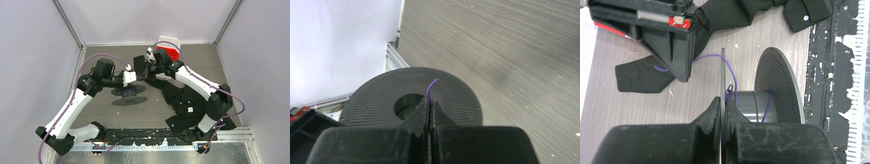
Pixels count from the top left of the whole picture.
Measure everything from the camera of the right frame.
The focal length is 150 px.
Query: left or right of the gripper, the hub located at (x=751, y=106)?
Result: right
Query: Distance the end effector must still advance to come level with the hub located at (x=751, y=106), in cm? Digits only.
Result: 0.9
